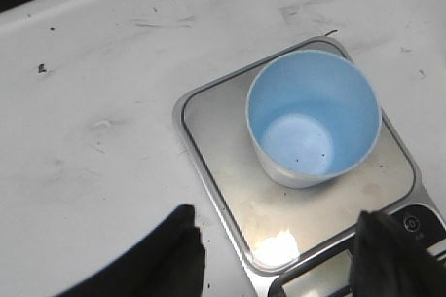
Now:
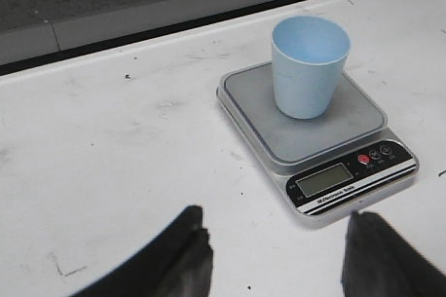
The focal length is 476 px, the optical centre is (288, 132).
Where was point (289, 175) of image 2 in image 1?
[273, 276]
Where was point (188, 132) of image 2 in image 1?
[134, 177]
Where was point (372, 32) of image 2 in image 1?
out of view
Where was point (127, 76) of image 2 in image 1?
[41, 67]
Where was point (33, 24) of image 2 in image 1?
out of view
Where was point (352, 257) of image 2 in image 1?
on the gripper
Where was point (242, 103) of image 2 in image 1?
[209, 154]
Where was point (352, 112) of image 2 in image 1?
[369, 166]
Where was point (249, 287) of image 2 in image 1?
out of view
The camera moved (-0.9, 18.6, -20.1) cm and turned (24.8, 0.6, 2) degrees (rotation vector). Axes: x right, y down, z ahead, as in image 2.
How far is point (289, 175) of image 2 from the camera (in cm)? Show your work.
In image 1: (273, 276)
Lens distortion: small
With the camera's turn undone = (273, 276) rotated by (-24.8, -0.6, -2) degrees = (274, 556)
Shift in y = 556 - 175 = 381 px
Pixels from centre = 556 - 132 = 424 px
Depth = (focal length * move down - pixels from centre * move ahead) / shift = (476 * 18.6 - 424 * (-20.1)) / 381 = (8853.6 - (-8522.4)) / 381 = 17376 / 381 = 45.6 cm
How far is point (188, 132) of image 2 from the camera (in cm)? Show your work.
In image 1: (134, 177)
Lens distortion: small
With the camera's turn undone = (134, 177) rotated by (-24.8, -0.6, -2) degrees = (110, 417)
Shift in y = 417 - 132 = 285 px
Pixels from centre = 417 - 132 = 285 px
Depth = (focal length * move down - pixels from centre * move ahead) / shift = (476 * 18.6 - 285 * (-20.1)) / 285 = (8853.6 - (-5728.5)) / 285 = 14582.1 / 285 = 51.2 cm
